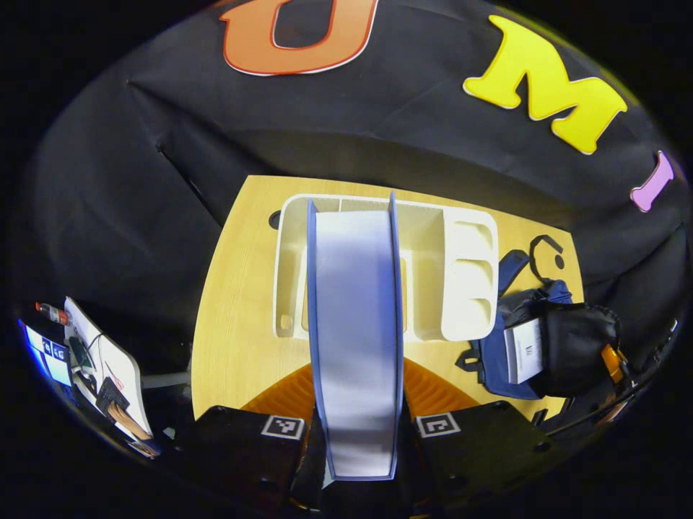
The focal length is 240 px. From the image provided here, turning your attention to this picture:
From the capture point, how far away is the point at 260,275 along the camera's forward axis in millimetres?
489

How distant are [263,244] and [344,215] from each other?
1.450ft

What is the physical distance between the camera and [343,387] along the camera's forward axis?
0.10 metres

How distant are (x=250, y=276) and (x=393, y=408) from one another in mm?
466

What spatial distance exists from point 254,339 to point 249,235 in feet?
0.92

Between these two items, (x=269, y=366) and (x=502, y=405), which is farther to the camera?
(x=269, y=366)

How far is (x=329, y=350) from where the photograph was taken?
0.10 metres

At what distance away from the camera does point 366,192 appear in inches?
22.61

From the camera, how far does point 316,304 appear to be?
109mm

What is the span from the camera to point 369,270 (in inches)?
4.44

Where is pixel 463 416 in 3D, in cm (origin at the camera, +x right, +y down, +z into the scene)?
(4.3, 6.9, 5.9)

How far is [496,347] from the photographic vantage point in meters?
0.42

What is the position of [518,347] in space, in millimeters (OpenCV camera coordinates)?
(410, 244, 396)

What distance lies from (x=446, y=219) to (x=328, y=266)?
0.30 meters

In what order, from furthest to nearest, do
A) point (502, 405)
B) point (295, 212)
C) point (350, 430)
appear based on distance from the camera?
point (295, 212)
point (350, 430)
point (502, 405)

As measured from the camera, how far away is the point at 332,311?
108mm

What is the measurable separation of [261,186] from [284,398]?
2.001 ft

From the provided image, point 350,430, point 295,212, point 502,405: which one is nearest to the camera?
point 502,405

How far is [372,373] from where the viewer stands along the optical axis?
98mm

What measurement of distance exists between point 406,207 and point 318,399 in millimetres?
337

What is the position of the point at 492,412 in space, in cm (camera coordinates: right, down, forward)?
(5.7, 7.0, 5.7)
